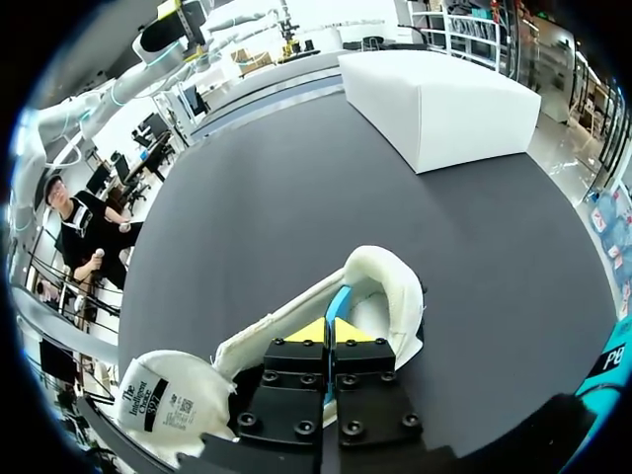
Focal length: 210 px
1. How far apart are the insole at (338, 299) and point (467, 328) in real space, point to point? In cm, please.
Looks like 14.7 cm.
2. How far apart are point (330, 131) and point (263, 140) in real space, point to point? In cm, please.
Looks like 17.7 cm.
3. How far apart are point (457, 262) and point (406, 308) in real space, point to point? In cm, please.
Looks like 14.6 cm.
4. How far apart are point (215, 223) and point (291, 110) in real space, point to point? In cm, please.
Looks like 43.6 cm.
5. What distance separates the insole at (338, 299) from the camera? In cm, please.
12.0 cm.
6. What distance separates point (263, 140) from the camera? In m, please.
Point (263, 140) sits about 0.451 m away.
